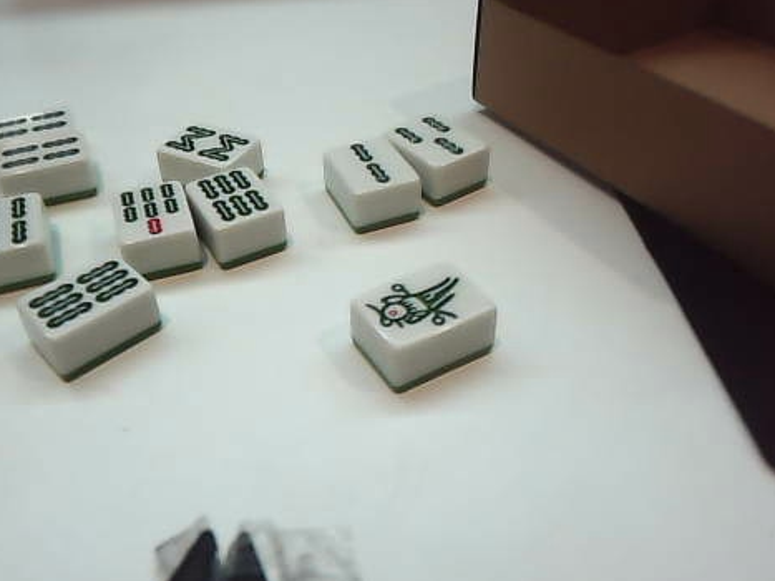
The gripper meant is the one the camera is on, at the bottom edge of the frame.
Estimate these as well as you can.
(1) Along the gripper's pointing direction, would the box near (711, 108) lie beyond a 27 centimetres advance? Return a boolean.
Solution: False
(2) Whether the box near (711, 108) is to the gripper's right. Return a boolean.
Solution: True
